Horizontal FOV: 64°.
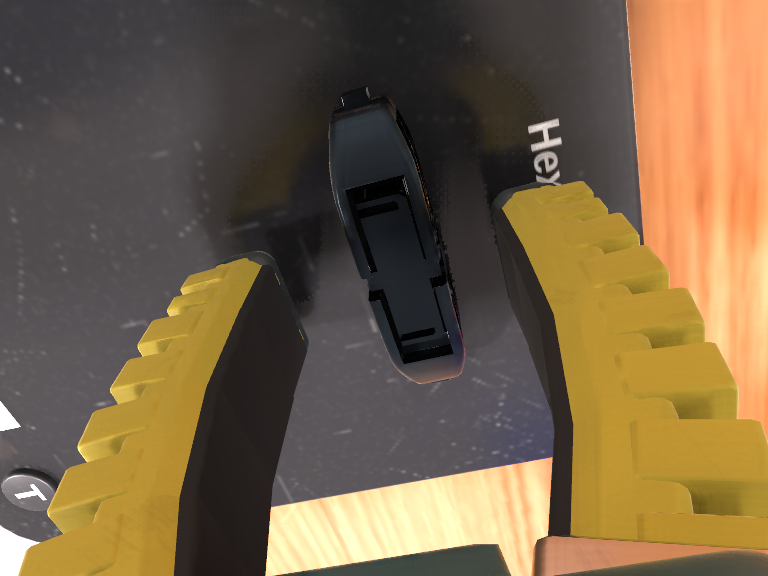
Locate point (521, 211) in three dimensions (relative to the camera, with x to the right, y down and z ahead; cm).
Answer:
(2.7, -1.5, 12.2)

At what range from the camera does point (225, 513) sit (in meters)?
0.09

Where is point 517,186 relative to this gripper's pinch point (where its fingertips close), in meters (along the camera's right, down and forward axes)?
(0.029, -0.023, 0.003)

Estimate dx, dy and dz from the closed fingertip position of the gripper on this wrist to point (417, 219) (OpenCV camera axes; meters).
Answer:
(0.005, -0.014, -0.014)

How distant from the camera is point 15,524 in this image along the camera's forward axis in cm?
21.1

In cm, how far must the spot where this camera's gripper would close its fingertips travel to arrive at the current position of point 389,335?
1.2

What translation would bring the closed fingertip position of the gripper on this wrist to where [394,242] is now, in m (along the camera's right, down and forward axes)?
(0.000, -0.009, -0.007)

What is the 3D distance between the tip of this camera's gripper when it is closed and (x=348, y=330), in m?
0.03

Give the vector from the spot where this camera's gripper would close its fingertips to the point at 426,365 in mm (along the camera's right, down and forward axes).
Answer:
(8, 19, 9)

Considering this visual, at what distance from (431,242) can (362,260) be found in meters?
0.01

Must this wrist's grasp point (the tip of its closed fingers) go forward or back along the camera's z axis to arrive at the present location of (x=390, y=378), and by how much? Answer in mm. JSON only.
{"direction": "forward", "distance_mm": 34}

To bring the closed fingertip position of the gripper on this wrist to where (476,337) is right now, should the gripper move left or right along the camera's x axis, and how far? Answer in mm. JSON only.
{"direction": "right", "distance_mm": 23}

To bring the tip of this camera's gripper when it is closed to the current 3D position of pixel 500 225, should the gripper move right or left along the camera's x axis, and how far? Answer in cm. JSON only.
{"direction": "right", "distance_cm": 2.1}

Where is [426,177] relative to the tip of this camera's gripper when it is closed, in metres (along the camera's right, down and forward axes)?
(0.008, -0.025, 0.002)

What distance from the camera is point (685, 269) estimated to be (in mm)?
175

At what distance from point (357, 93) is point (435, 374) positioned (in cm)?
7.0

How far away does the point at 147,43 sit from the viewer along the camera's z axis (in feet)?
0.42

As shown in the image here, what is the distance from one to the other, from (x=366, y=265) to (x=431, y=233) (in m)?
0.02

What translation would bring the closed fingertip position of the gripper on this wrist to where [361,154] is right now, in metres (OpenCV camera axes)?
(-0.007, -0.026, -0.017)

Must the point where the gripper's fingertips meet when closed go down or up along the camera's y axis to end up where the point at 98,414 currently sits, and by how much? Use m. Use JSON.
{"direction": "down", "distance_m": 0.021}
